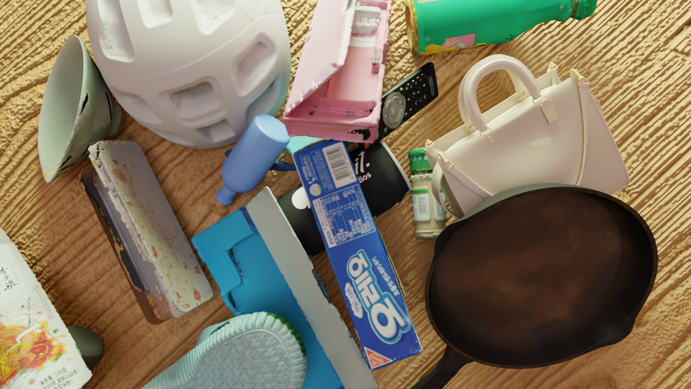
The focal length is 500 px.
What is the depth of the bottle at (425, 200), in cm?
58.7
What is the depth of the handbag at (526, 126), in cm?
52.9
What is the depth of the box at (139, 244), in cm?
59.4
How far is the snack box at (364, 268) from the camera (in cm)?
50.1
